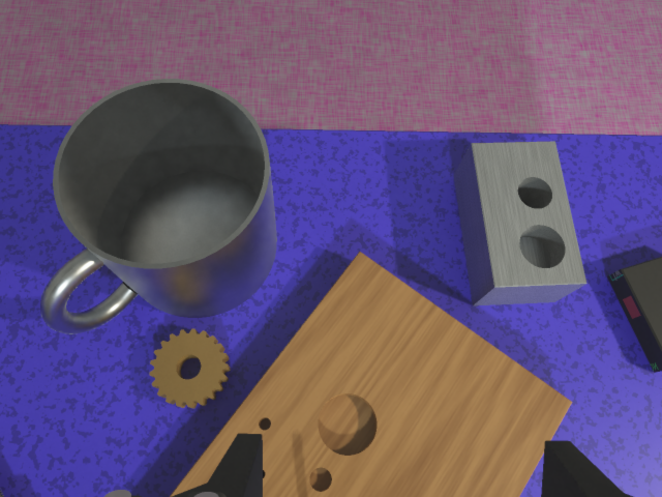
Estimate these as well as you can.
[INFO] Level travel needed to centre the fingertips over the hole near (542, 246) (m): 0.141 m
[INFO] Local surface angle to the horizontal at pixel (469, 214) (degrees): 90°
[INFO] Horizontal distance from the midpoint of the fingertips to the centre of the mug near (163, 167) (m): 0.141 m
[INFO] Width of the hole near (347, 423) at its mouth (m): 0.029 m
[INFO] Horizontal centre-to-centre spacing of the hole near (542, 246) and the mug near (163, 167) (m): 0.181 m
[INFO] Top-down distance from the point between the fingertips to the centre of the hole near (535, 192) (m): 0.164 m
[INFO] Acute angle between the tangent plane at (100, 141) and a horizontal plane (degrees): 90°
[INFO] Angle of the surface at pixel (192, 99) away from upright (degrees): 0°
